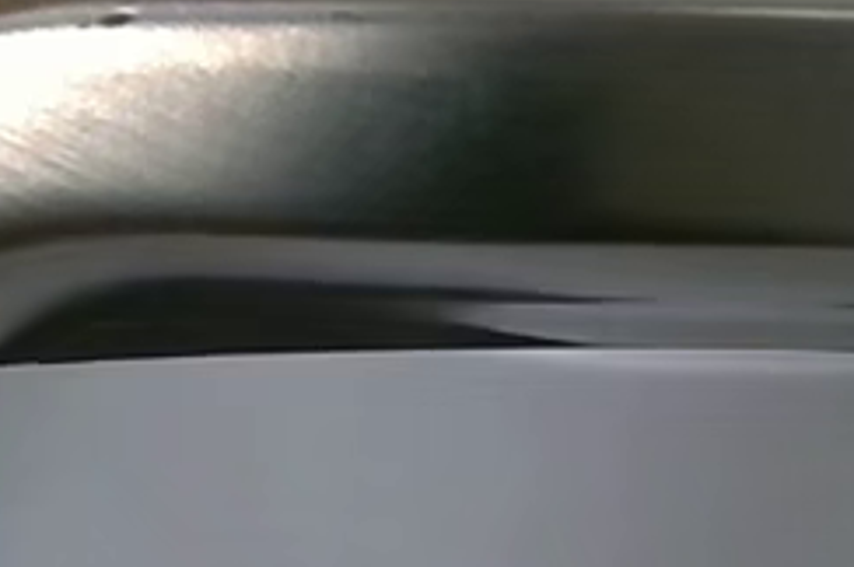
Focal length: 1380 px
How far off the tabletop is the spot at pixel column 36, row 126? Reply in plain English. Measured up from the tabletop, the spot at pixel column 36, row 126 is at 0.030 meters.
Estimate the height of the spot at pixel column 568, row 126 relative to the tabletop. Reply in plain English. Measured up from the tabletop, the spot at pixel column 568, row 126 is at 0.030 meters.
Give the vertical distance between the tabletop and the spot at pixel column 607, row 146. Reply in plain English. Relative to the tabletop, the height of the spot at pixel column 607, row 146 is 0.030 meters.
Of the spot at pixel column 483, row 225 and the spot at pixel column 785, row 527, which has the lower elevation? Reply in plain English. Of the spot at pixel column 483, row 225 and the spot at pixel column 785, row 527, the spot at pixel column 785, row 527 is lower.
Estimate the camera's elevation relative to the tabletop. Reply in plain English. The camera is 0.100 meters above the tabletop.
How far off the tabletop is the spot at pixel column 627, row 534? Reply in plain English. The spot at pixel column 627, row 534 is 0.000 meters above the tabletop.
